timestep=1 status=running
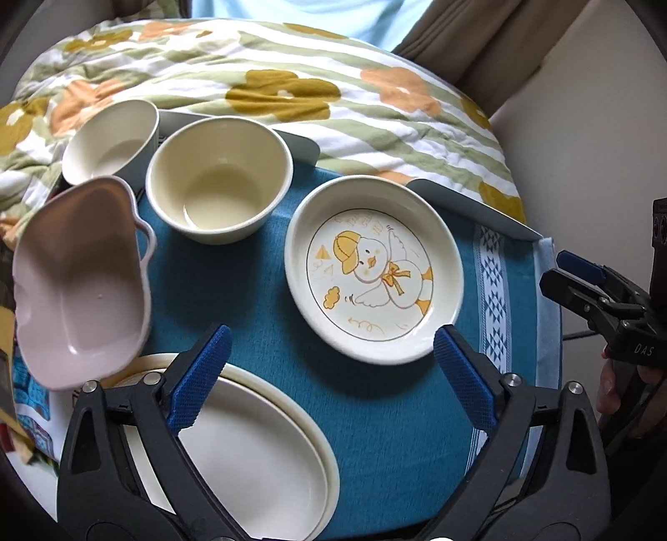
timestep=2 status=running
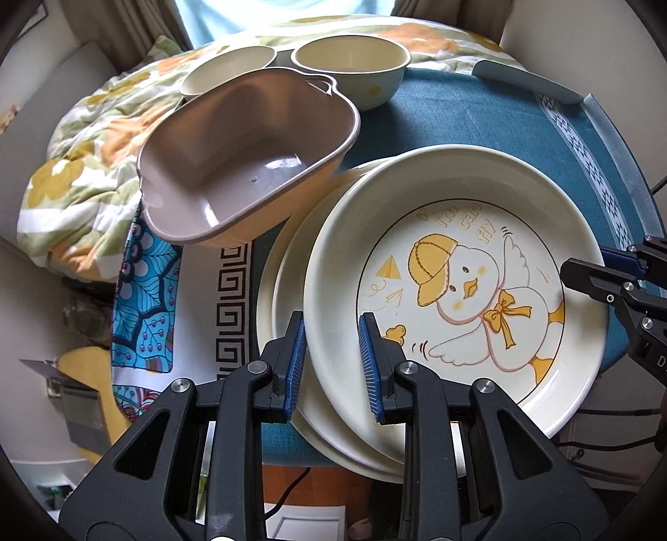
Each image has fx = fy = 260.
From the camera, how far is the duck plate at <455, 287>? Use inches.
5.3 in

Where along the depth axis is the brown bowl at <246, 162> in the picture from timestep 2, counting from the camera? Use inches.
8.2 in

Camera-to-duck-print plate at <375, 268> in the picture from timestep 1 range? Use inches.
9.3 in

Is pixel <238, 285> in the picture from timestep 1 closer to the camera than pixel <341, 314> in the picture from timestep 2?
Nope

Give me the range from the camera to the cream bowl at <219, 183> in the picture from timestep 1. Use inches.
8.4 in

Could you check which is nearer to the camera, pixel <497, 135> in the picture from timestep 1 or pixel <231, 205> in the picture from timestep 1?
Pixel <231, 205> in the picture from timestep 1

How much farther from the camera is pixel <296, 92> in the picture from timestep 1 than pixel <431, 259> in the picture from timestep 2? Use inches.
16.8 in

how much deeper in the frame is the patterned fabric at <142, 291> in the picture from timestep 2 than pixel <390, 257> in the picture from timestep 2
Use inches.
0.9 in

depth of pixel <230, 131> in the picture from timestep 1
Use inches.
7.5 in

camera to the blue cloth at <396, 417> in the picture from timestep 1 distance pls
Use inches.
8.1 in

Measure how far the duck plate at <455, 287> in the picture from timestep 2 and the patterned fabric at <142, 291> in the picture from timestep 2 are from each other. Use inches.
9.2 in

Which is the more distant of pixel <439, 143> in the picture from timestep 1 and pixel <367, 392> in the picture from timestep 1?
Pixel <439, 143> in the picture from timestep 1

